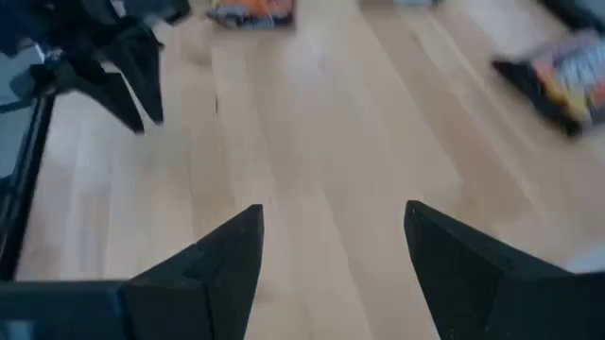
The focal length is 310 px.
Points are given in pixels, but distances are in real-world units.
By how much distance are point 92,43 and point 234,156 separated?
0.167 m

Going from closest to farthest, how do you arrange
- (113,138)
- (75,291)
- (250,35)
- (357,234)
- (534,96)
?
(75,291)
(357,234)
(534,96)
(113,138)
(250,35)

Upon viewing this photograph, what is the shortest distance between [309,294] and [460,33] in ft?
1.285

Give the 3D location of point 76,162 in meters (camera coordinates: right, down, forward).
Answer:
(-0.274, -0.009, 0.371)

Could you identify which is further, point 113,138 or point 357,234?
point 113,138

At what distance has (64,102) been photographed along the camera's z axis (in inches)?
16.75

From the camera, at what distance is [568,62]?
32.5 centimetres

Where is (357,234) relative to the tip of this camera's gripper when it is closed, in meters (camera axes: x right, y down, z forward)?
(0.043, 0.043, 0.185)

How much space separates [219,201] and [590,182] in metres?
0.370

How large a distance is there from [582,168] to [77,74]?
1.609ft

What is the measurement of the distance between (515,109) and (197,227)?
375 millimetres

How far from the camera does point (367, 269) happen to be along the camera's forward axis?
10.92 inches

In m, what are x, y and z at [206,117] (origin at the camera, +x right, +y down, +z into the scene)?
(-0.119, -0.066, 0.386)

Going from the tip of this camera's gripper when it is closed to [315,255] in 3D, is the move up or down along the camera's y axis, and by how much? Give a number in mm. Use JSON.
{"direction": "down", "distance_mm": 61}

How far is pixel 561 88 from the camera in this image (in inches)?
12.56

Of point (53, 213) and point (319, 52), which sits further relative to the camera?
point (319, 52)

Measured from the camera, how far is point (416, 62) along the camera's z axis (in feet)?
1.303

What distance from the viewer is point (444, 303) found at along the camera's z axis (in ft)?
0.263

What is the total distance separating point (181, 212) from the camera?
32.3 centimetres

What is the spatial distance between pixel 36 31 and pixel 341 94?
0.985 feet

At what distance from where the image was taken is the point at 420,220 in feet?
0.300

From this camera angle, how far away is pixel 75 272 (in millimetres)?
302

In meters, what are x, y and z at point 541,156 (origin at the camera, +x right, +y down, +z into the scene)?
(0.249, -0.014, 0.316)

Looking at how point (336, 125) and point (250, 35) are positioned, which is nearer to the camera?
point (336, 125)

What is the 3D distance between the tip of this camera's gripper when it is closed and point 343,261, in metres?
0.188

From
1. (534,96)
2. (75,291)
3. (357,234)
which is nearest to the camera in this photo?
(75,291)

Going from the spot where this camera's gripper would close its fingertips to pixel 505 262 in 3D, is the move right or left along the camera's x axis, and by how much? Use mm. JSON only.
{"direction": "right", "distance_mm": 32}
